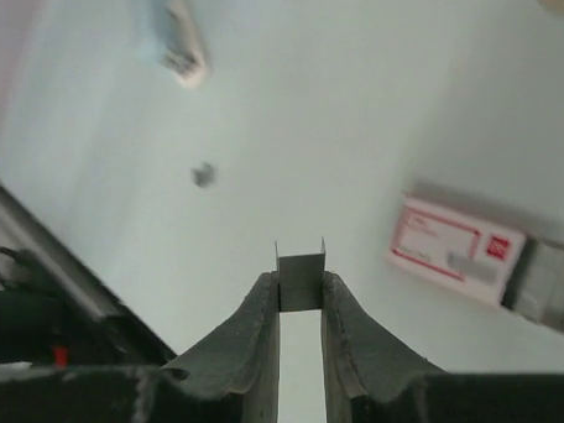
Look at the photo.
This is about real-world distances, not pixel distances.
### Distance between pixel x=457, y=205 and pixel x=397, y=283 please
5.3 cm

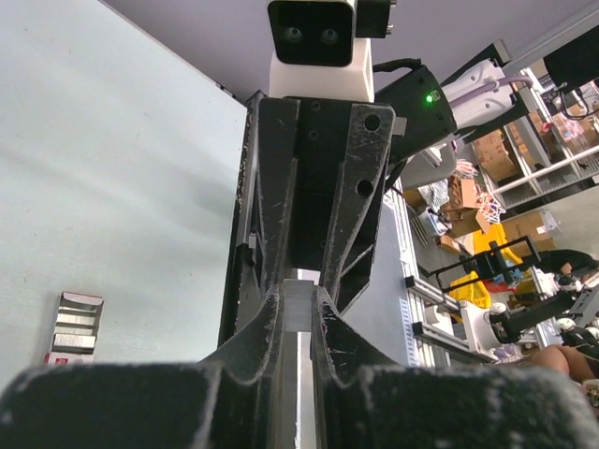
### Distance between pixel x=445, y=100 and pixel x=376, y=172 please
11.1 cm

